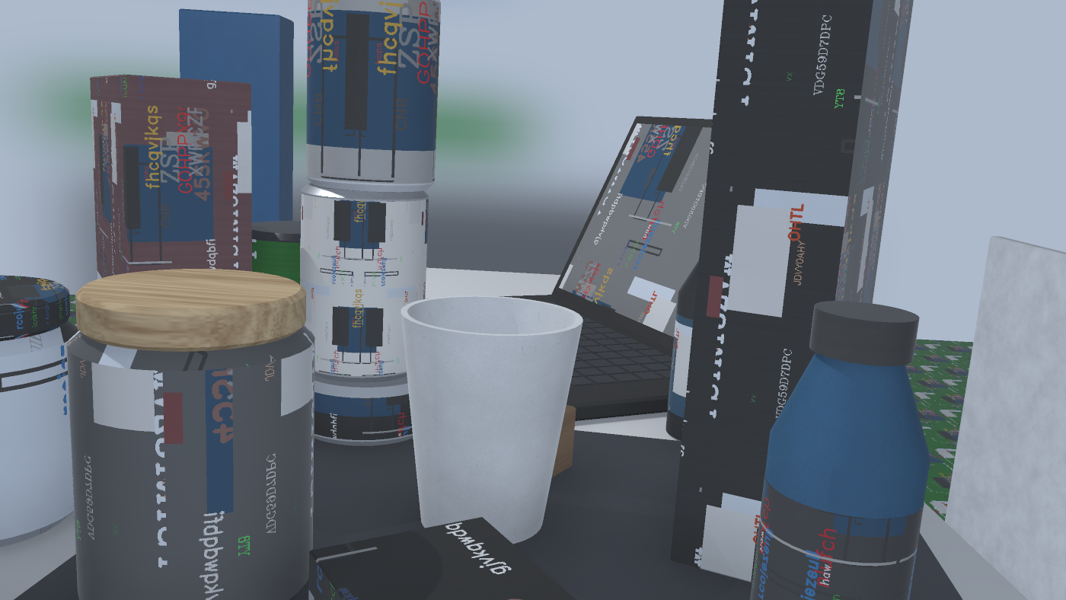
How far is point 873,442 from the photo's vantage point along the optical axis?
259mm

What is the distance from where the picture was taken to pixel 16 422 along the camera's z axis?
1.218ft

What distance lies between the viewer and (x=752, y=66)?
0.354 meters

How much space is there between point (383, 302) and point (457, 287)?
0.501 meters

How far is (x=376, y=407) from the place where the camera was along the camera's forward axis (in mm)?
510

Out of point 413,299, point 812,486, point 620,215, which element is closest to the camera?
point 812,486

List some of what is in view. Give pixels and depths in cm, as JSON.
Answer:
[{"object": "bottle", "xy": [846, 465], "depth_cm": 25.9}, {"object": "jar", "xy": [192, 435], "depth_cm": 30.3}]

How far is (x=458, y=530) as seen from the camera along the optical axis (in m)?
0.356

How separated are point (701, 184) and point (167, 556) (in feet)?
1.918

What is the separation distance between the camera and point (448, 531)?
0.354m

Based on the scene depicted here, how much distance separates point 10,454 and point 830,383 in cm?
32.4

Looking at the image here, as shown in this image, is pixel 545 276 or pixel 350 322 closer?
pixel 350 322

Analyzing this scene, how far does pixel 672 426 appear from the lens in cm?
56.3

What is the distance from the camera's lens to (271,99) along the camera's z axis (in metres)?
2.469

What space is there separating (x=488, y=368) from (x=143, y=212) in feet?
0.644

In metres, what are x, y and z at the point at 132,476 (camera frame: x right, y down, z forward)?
(-0.135, 0.060, 0.304)

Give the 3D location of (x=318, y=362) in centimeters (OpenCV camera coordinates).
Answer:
(-12.3, 3.6, 51.7)

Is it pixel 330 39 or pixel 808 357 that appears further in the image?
pixel 330 39
